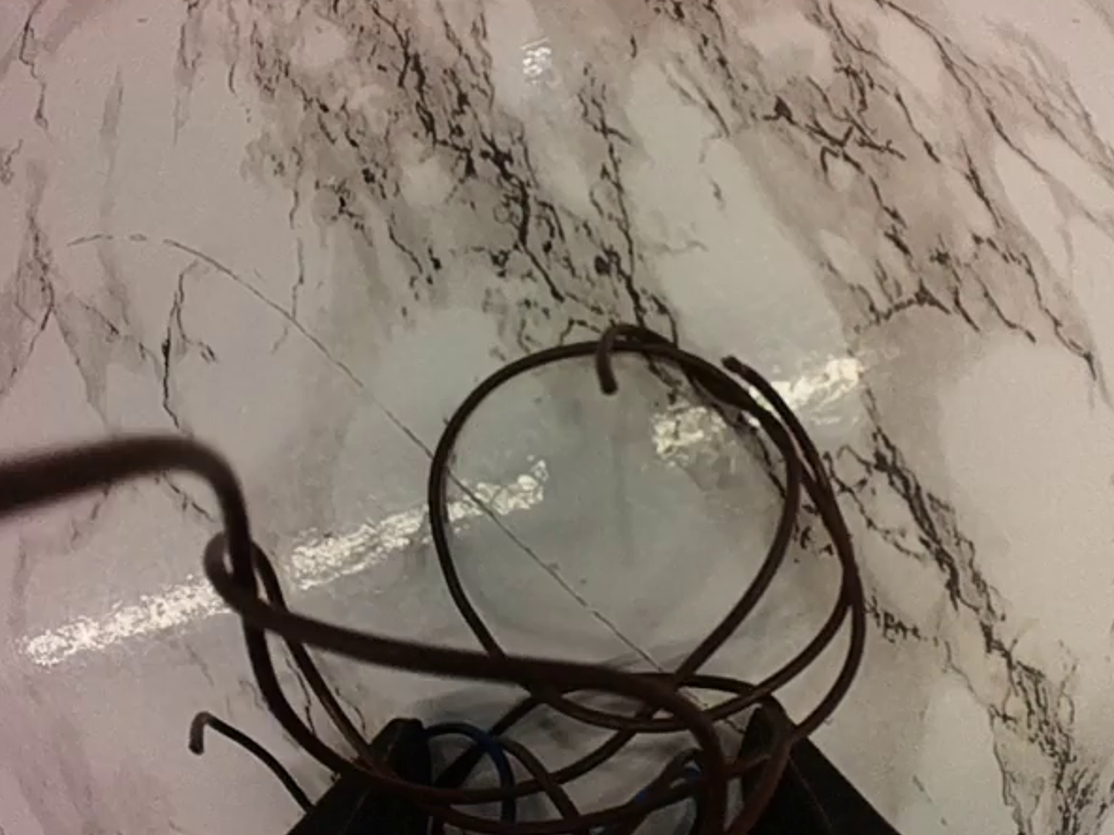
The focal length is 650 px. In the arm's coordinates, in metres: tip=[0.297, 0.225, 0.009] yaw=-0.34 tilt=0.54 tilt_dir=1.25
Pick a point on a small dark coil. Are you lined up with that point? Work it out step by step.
Small dark coil: pixel (40, 480)
Spot straight below the gripper: (590, 744)
Gap right in the image: about -0.113 m
Gap up in the image: about 0.042 m
Image right, in the arm's axes = (cos(yaw), sin(yaw)) = (cos(-0.34), sin(-0.34)) = (0.943, -0.333)
Image up, in the arm's axes = (-sin(yaw), cos(yaw)) = (0.333, 0.943)
Move = gap right * image right + gap up * image up = -0.113 * (0.943, -0.333) + 0.042 * (0.333, 0.943) = (-0.093, 0.077) m
Goal = tip + move = (0.297, 0.225) + (-0.093, 0.077) = (0.204, 0.302) m
Distance to move = sqrt((-0.093)^2 + 0.077^2) = 0.121 m
Lined up (within 0.02 m)? 0.121 >= 0.02, so no
